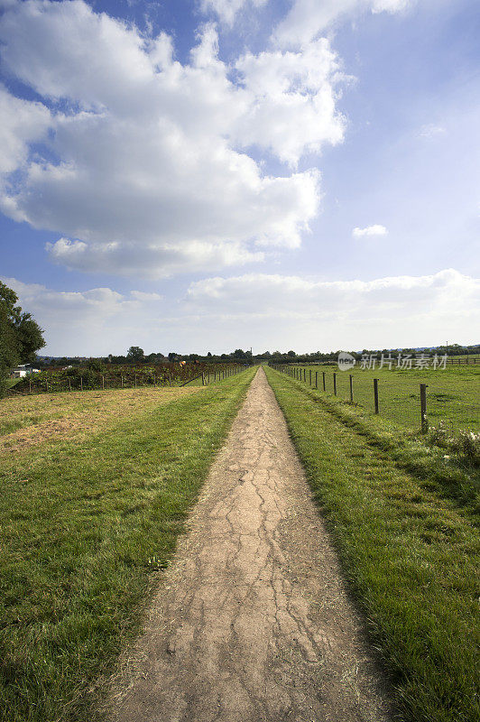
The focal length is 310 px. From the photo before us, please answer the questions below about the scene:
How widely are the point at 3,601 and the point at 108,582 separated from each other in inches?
40.1

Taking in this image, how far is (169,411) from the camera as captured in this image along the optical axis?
1429 cm

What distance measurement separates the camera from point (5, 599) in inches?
120

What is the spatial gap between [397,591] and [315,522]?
5.00ft

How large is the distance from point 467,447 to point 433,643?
4.70 m

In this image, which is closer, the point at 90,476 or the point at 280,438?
the point at 90,476

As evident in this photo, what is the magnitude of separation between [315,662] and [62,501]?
4812mm

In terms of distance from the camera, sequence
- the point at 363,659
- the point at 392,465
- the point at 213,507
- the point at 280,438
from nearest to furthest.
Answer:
the point at 363,659
the point at 213,507
the point at 392,465
the point at 280,438

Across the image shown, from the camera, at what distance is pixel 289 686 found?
6.81ft

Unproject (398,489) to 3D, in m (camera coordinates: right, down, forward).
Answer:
(2.64, 2.14, 5.08)

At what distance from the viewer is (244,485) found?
18.5ft

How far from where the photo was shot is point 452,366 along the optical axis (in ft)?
164

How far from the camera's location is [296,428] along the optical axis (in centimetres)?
952

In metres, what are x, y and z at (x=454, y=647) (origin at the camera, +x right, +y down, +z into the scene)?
(1.55, 2.07, 2.21)

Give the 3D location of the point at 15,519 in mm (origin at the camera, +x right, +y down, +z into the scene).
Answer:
(-3551, 2508, 4832)

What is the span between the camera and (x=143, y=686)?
211cm

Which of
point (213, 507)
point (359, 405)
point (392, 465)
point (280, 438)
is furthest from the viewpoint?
point (359, 405)

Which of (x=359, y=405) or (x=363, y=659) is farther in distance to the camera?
(x=359, y=405)

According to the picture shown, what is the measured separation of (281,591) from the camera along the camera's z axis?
300cm

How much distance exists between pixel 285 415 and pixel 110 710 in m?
10.4

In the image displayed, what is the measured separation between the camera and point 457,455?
6.00m

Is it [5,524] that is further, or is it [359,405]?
[359,405]

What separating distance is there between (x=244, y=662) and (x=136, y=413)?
42.9 ft
